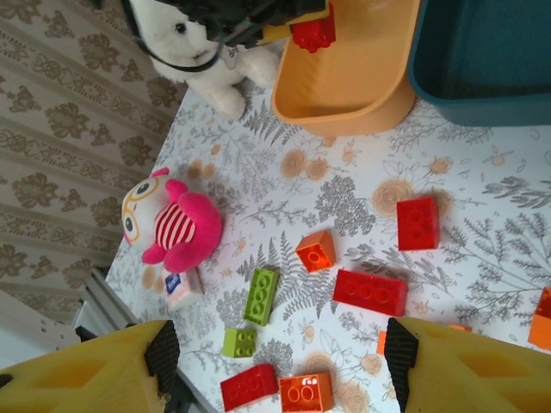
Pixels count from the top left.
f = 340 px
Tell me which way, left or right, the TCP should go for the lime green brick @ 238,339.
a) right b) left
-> b) left
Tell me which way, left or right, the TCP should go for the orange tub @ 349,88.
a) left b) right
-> b) right
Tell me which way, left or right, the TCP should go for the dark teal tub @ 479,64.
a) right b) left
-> a) right
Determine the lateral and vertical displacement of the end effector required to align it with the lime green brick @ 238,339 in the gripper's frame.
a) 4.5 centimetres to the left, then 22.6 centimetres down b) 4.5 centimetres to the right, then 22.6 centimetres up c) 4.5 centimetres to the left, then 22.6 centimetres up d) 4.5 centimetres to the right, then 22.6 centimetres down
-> a) 4.5 centimetres to the left, then 22.6 centimetres down
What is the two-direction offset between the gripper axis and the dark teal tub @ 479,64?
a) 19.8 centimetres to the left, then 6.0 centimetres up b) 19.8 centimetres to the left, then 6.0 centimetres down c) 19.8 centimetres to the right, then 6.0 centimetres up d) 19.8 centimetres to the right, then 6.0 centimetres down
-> c) 19.8 centimetres to the right, then 6.0 centimetres up
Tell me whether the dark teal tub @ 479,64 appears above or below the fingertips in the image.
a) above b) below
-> a) above
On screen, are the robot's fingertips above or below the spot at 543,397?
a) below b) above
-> b) above
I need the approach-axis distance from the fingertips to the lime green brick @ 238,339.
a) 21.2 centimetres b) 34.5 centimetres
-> a) 21.2 centimetres
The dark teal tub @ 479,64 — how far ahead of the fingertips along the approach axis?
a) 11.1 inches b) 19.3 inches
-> a) 11.1 inches
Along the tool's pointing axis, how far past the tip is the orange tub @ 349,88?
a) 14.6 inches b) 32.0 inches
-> a) 14.6 inches
